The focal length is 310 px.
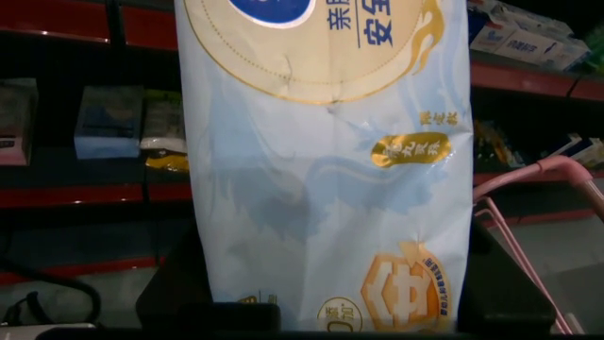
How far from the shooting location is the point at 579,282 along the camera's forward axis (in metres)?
1.545

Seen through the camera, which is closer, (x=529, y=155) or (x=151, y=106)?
(x=151, y=106)

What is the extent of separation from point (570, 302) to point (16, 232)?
7.410ft

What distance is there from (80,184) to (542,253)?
1.969m

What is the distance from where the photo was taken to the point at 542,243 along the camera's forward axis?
1591 mm

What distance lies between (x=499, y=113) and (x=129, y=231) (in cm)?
139.4

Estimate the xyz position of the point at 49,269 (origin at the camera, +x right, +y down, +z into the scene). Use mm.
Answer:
(-735, 280, 905)

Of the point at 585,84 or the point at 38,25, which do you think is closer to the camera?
the point at 38,25

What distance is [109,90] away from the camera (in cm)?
72.0

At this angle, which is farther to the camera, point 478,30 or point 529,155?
point 529,155

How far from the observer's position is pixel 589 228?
175.8cm

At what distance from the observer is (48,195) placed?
62.6 centimetres

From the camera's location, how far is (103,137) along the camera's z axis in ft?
2.131

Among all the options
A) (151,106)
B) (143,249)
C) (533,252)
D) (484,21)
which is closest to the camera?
(484,21)

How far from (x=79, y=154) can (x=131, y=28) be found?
0.430 metres

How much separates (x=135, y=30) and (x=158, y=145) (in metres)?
0.371

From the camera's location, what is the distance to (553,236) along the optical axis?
5.376 feet

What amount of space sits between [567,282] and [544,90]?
1.430 meters

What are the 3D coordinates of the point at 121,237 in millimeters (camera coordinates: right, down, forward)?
(-570, 203, 985)

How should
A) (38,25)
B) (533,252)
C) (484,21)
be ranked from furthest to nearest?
(533,252)
(484,21)
(38,25)

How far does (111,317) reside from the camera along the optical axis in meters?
0.945

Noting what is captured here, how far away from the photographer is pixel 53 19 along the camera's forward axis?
317mm

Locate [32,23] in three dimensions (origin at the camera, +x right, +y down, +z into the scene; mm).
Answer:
(-273, -156, 313)
